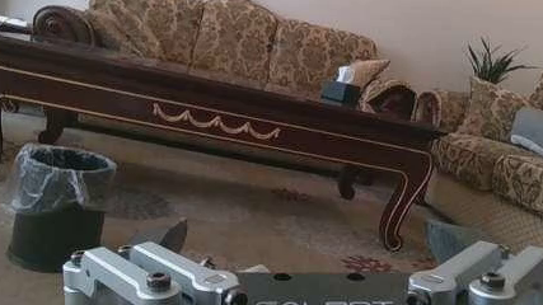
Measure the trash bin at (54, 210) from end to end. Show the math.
Physical span ≈ 33.1 cm
Edge pixels: (42, 270), (68, 147)
Span in pixels = √((68 − 42)² + (270 − 147)²) = 126 px
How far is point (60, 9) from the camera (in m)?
2.71
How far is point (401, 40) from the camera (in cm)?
389.7
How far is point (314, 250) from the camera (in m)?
1.73
